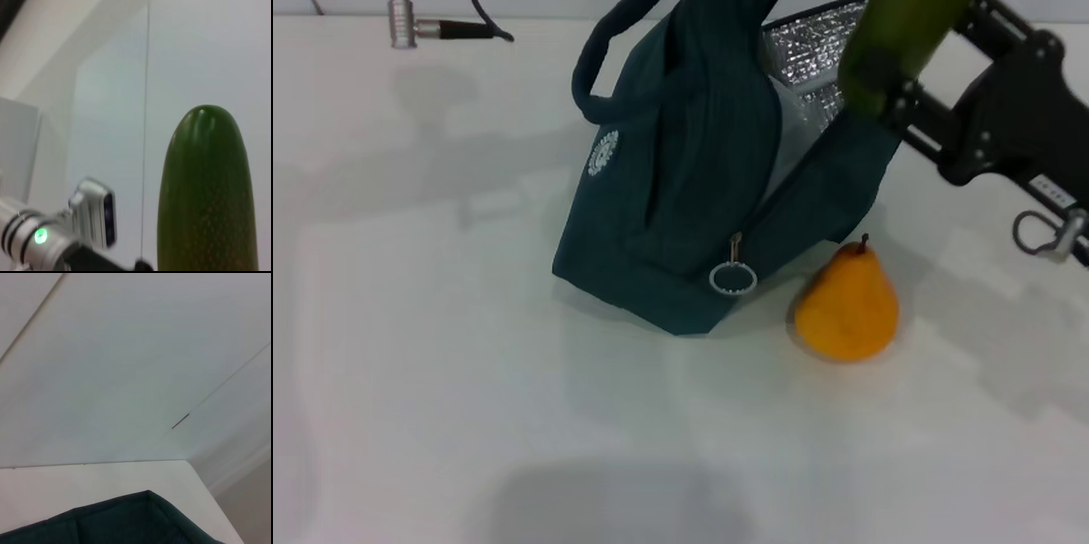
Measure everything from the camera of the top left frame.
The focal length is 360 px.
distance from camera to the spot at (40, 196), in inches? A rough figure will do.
44 inches
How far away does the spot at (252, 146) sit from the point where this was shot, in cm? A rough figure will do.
52 centimeters
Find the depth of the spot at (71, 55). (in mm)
1184 millimeters
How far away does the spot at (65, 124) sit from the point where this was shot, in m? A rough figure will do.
1.09 meters
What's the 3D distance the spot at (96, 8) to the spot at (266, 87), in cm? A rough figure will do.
73 centimeters
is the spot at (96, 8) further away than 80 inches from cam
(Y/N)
N
